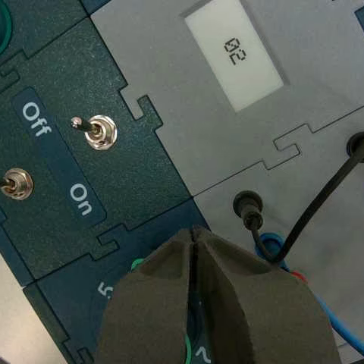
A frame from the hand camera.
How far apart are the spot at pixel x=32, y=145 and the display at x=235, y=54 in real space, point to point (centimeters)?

Looks like 11.0 centimeters.

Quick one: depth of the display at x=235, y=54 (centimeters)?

The camera is 14.8 centimeters from the display at x=235, y=54.

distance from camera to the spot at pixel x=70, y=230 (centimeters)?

About 16.9 centimeters.

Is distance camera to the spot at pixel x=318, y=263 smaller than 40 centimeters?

yes

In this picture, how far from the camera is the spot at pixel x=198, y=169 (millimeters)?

It's about 157 millimeters away.

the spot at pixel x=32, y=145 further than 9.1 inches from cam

no

